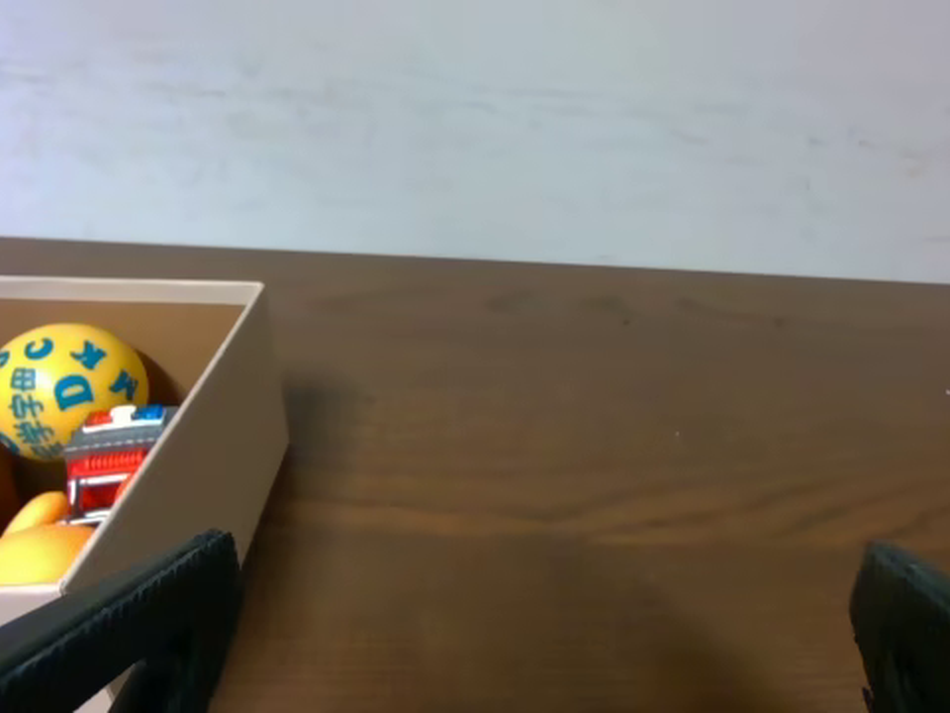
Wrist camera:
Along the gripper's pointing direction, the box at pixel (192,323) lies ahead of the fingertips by 22.3 centimeters.
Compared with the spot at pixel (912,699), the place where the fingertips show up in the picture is higher.
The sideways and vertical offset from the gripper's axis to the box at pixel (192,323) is 17.3 centimeters to the left and 4.8 centimeters down.
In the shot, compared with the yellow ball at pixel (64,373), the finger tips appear lower.
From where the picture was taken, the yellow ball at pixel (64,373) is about 27.1 centimeters away.
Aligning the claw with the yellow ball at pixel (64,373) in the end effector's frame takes 20.2 centimeters to the left and 4.9 centimeters down.
